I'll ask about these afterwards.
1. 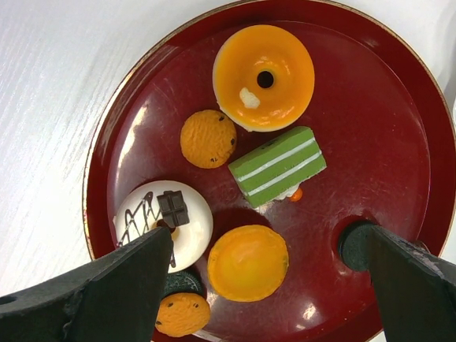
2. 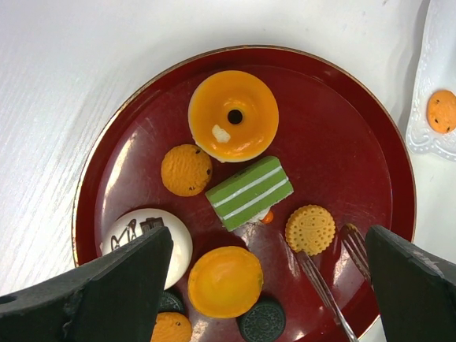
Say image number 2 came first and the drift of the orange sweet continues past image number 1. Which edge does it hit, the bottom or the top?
the bottom
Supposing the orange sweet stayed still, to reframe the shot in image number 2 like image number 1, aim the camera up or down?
up
